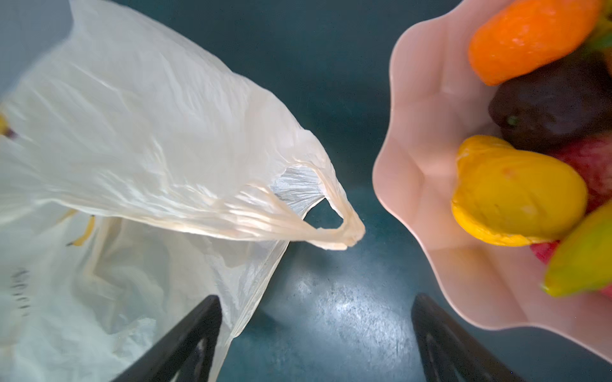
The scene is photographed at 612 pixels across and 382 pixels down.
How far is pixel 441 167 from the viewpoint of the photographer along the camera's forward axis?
0.612ft

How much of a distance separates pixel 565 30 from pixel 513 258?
139 mm

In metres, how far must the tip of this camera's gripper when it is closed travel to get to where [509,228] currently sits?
0.119

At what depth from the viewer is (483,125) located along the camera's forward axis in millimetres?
178

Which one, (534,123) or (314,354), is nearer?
(534,123)

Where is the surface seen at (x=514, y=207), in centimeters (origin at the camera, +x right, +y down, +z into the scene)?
(11.3, 1.2, 12.0)

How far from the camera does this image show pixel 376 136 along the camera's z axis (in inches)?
8.85

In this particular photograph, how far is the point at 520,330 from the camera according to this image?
181 millimetres

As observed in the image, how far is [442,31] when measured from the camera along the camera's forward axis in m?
0.156

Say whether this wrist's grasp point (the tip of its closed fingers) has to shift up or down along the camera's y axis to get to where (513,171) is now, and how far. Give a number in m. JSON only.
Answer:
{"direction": "up", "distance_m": 0.057}

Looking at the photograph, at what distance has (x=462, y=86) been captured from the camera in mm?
173

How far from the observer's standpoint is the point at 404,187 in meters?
0.172

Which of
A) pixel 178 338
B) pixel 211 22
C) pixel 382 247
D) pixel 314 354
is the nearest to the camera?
pixel 178 338

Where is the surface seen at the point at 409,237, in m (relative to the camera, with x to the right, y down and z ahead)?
(0.095, 0.050, 0.213)

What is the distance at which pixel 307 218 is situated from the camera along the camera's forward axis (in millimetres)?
256

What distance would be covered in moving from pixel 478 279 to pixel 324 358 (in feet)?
0.617

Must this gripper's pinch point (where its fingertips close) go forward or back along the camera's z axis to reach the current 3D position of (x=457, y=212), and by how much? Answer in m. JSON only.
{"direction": "forward", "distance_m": 0.055}

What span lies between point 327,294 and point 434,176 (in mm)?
165

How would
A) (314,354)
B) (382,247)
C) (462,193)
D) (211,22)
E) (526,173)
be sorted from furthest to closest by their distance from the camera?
(211,22) → (314,354) → (382,247) → (462,193) → (526,173)

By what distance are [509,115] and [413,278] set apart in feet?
0.493

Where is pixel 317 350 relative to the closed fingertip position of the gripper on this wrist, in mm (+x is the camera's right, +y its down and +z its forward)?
(5, 132, 156)

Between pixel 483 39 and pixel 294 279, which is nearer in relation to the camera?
pixel 483 39

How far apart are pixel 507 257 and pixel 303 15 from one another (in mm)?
305

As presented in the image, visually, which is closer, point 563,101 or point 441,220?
point 563,101

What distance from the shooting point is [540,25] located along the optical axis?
0.390ft

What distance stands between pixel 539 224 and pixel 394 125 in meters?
0.099

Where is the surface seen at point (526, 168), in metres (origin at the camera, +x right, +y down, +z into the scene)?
(0.121, -0.008, 0.122)
